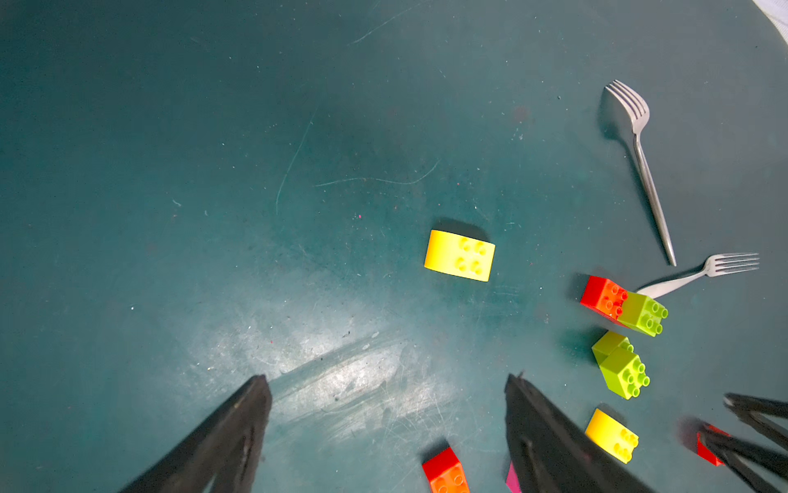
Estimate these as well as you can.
1. The lime green square studded brick at (644, 314): nearer than 170 millimetres to the end effector's fingertips? Answer yes or no.
no
